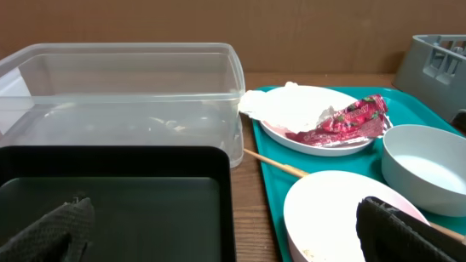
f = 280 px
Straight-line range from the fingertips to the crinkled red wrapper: 326 mm.
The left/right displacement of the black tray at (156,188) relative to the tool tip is 80 mm to the left.
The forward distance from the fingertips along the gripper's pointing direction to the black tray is 173 mm.
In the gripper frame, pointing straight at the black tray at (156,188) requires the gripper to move down.
